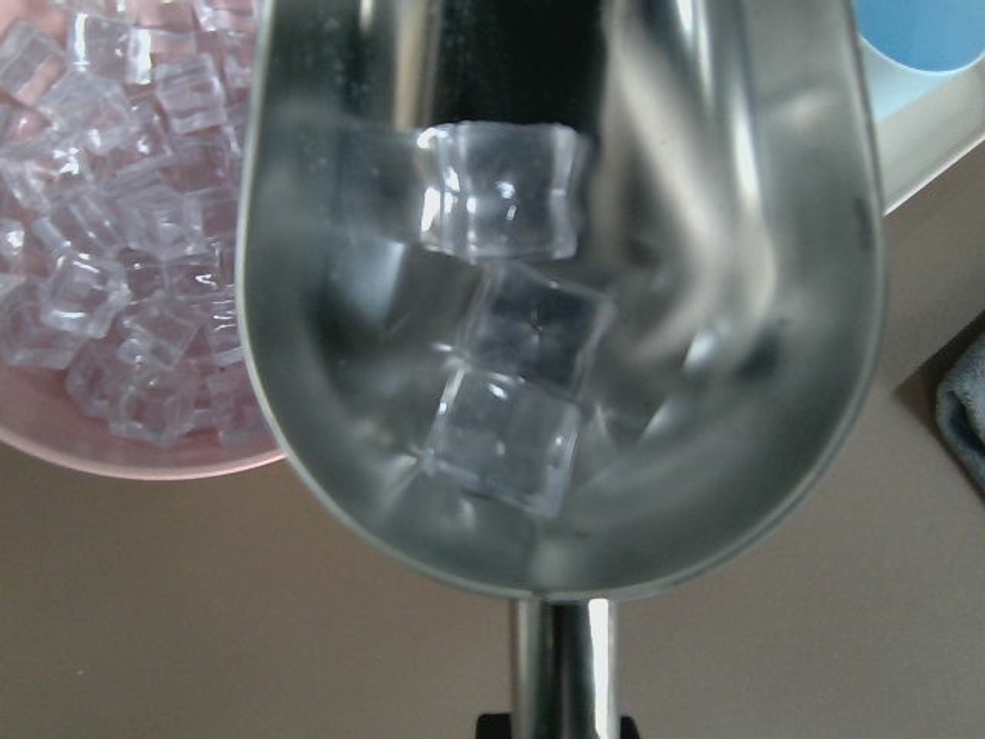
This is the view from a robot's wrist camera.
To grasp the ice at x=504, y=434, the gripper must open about 25 mm.
